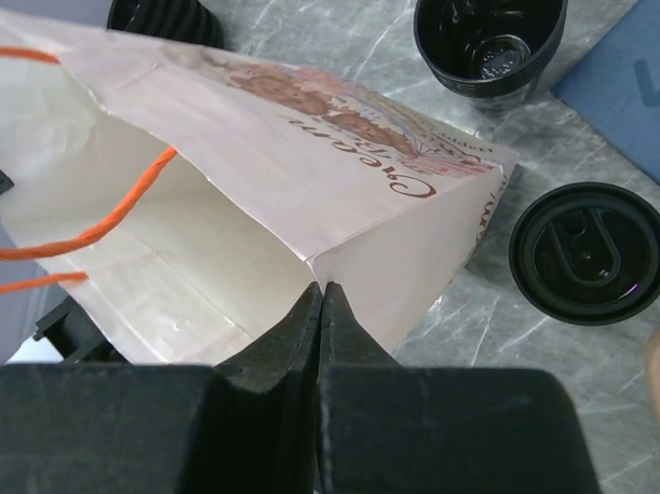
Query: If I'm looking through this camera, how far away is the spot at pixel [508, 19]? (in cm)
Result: Approximately 29.7 cm.
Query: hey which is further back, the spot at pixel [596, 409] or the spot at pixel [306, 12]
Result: The spot at pixel [306, 12].
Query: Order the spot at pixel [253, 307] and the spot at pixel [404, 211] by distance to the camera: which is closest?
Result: The spot at pixel [404, 211].
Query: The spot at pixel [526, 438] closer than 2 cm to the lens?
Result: Nope.
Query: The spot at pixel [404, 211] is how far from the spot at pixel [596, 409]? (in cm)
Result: Approximately 29.2 cm.
